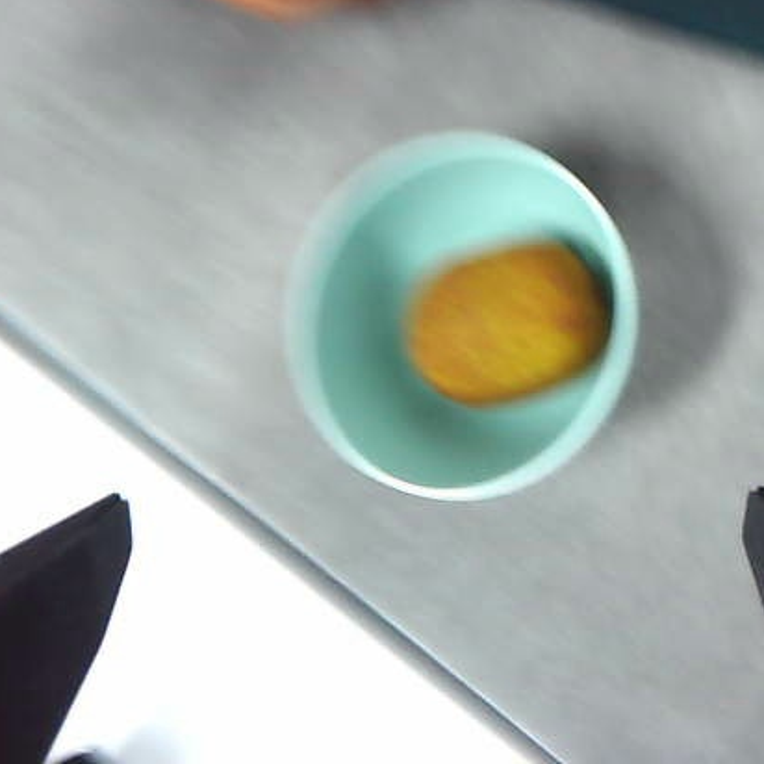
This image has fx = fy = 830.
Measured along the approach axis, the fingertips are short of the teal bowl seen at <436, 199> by seven inches.
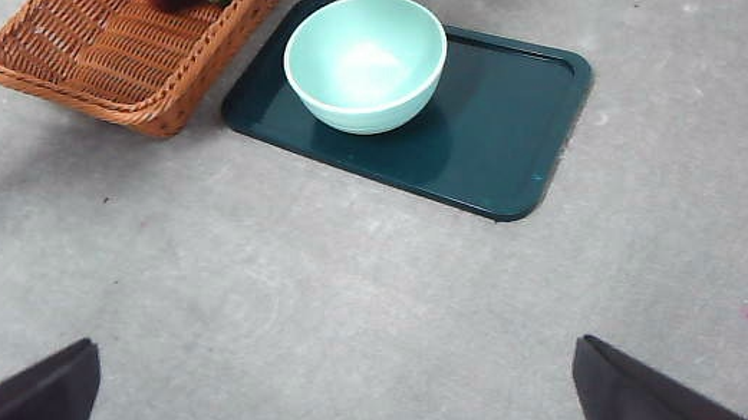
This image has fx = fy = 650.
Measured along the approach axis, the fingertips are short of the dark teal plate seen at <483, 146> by fourteen inches.
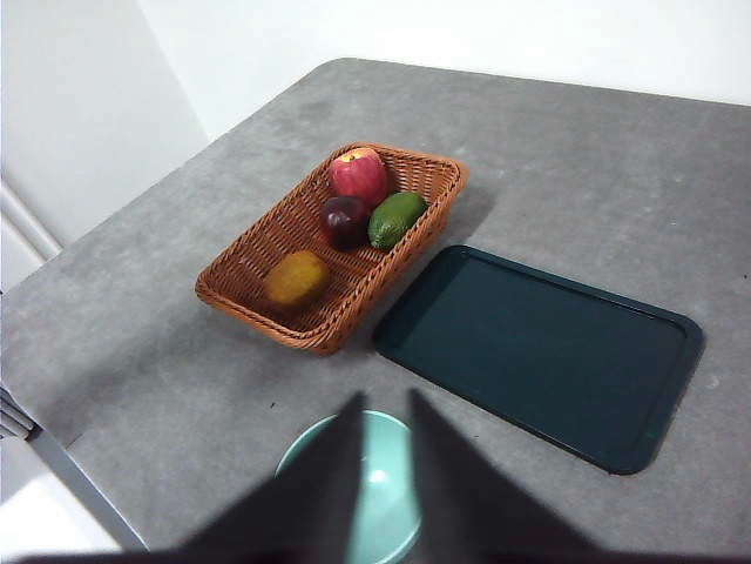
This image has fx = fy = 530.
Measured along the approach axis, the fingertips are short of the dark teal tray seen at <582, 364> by twelve inches.
